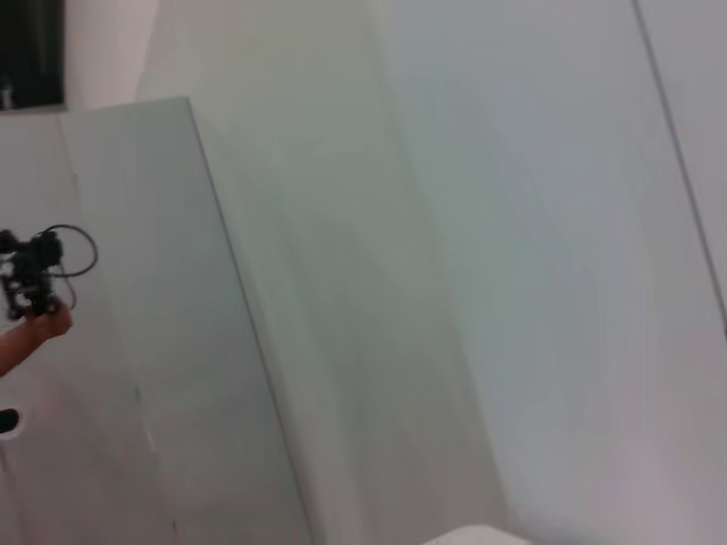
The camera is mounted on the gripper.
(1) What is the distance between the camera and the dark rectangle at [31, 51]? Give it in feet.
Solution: 12.5 feet
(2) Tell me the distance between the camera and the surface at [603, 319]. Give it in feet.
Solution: 2.0 feet
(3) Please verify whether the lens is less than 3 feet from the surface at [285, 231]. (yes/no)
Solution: no
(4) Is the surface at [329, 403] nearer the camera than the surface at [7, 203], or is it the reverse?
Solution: the surface at [329, 403]
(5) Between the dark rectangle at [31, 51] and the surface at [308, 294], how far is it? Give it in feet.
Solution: 10.7 feet
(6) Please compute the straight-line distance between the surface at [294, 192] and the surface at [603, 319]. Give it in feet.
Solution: 2.5 feet
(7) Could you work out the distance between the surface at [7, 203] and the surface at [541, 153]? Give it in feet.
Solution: 5.4 feet
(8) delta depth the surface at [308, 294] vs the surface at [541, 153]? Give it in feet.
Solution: 2.4 feet
